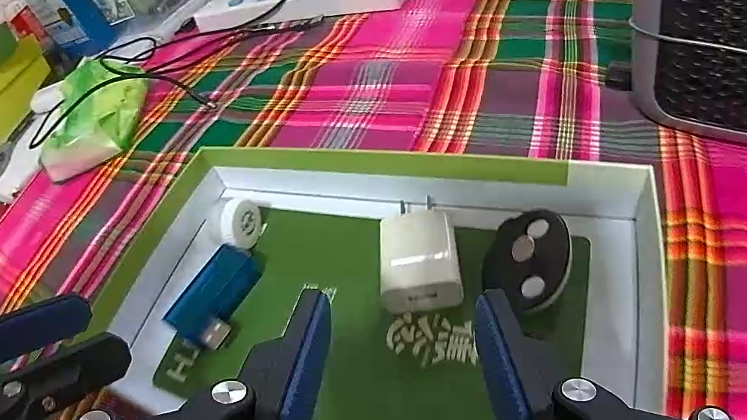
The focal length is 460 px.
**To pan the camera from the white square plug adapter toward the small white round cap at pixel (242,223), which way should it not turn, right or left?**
right

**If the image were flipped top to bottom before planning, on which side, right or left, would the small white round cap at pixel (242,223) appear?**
left

